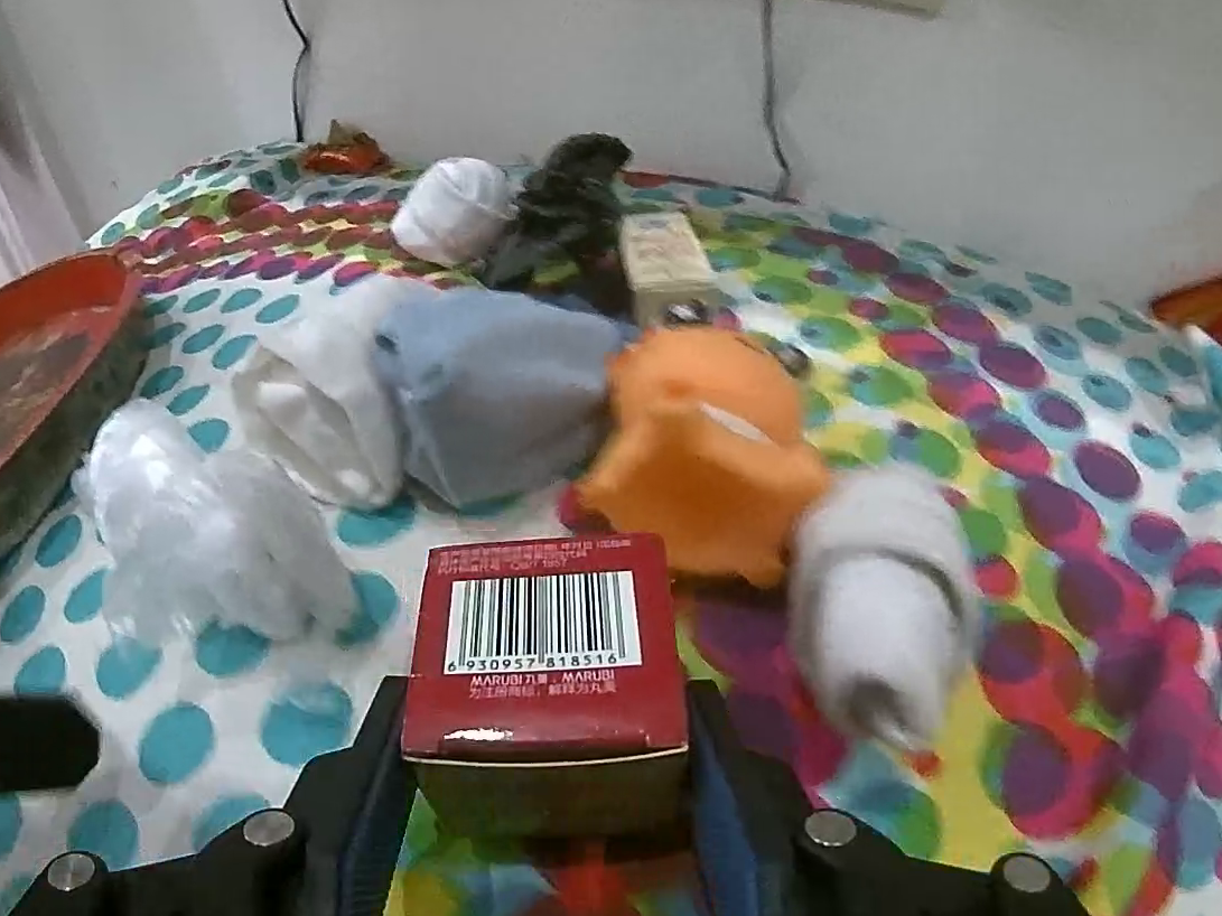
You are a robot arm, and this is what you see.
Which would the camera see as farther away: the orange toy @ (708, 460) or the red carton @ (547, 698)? The orange toy
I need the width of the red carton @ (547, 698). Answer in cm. 4.2 cm
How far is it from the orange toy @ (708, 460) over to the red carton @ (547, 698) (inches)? 2.4 in
